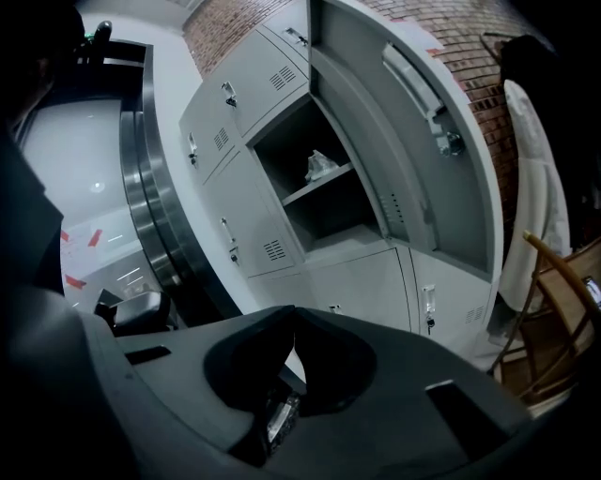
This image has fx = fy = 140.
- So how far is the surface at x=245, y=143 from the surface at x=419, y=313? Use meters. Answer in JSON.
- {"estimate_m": 0.769}
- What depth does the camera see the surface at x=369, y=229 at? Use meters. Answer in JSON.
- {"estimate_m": 0.459}
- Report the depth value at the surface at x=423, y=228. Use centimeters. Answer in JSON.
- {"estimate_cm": 17.4}
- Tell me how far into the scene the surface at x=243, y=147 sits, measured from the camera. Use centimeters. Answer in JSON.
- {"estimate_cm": 39.2}
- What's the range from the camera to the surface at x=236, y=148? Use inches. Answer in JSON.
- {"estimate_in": 15.9}
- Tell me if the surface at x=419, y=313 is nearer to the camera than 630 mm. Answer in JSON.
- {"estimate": true}
